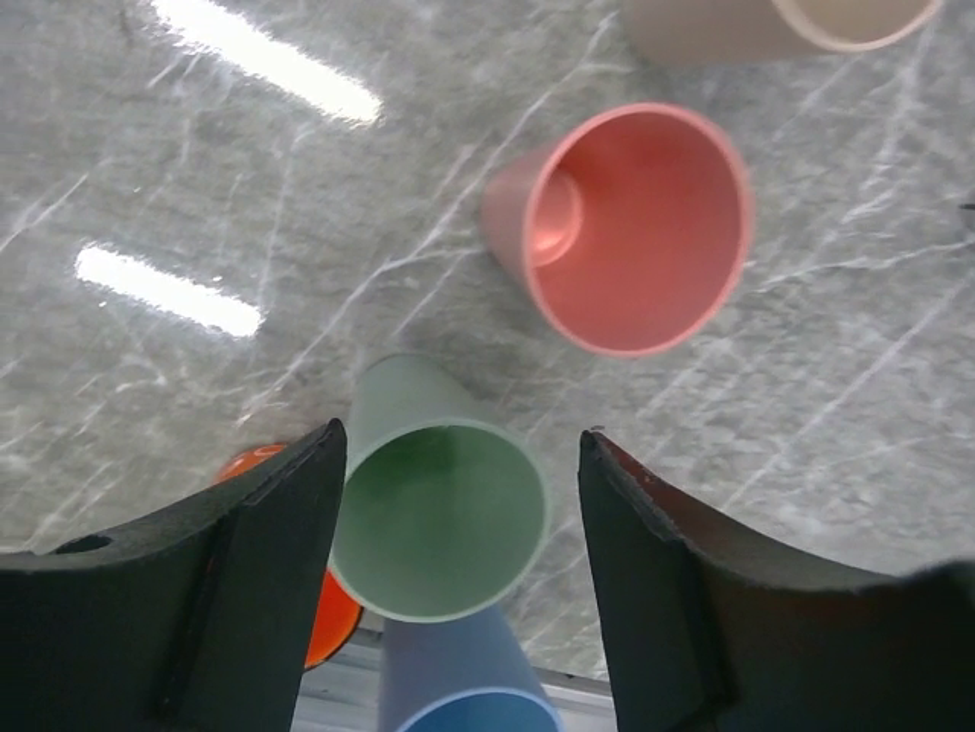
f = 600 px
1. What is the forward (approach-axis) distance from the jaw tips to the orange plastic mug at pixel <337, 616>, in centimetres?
0.8 cm.
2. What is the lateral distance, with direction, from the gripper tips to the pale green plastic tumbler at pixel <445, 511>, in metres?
0.014 m left.
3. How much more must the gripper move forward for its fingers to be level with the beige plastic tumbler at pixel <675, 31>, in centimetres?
20.5 cm.
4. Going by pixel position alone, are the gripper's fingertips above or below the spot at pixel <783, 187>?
Below.
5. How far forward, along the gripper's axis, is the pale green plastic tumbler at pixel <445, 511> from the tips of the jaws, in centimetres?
4.6 cm.
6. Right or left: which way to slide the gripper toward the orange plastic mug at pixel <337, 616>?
Left.
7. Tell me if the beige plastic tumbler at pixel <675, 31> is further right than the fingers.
Yes.
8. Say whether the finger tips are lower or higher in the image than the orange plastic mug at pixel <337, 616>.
Higher.
